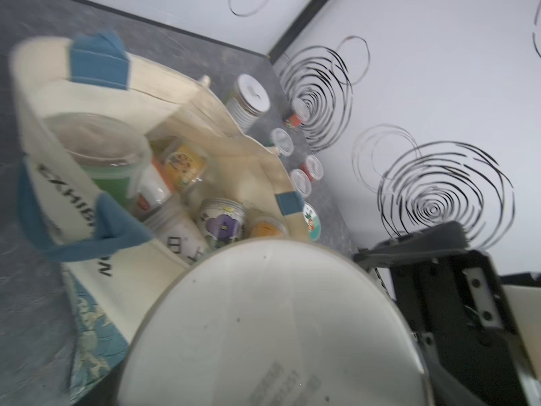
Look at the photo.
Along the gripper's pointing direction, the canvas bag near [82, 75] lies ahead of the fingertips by 5.9 inches.
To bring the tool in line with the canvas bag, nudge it left.
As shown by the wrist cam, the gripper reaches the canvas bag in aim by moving up.
